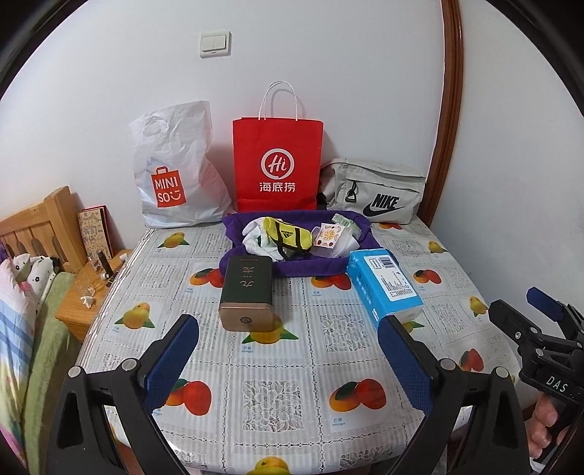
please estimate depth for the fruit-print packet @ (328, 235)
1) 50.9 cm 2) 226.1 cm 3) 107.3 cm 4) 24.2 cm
1
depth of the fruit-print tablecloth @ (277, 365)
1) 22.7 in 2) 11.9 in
2
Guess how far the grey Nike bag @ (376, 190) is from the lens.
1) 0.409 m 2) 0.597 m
2
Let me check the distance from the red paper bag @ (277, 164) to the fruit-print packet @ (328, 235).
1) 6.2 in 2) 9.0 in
2
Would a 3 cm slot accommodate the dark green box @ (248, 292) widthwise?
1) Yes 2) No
2
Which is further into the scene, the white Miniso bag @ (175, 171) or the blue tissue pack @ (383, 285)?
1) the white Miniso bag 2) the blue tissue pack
1
